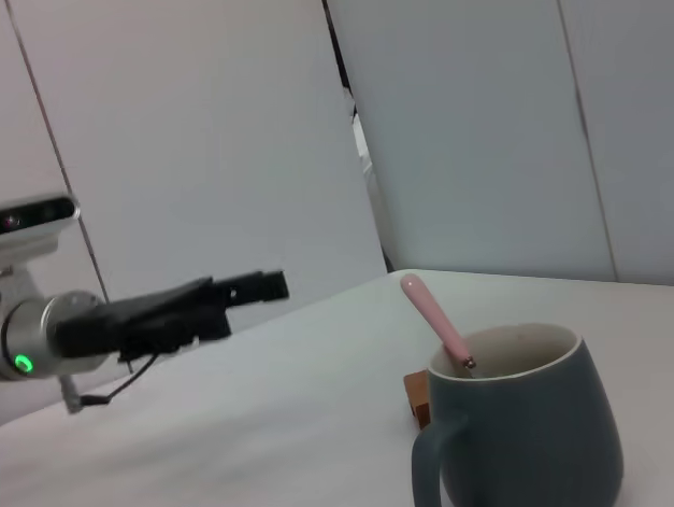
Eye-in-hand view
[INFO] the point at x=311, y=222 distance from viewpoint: 98.3 centimetres
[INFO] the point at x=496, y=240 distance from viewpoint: 84.0 centimetres
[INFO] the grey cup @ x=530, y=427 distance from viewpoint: 29.1 centimetres
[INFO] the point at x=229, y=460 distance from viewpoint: 51.0 centimetres
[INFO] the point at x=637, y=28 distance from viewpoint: 58.1 centimetres
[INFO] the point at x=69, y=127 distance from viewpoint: 83.3 centimetres
